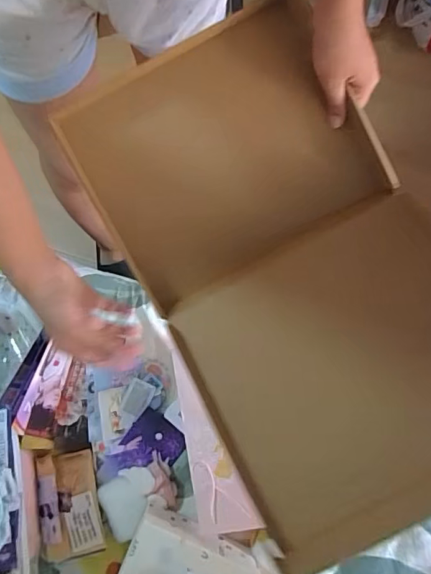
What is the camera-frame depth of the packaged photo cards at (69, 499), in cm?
74.6
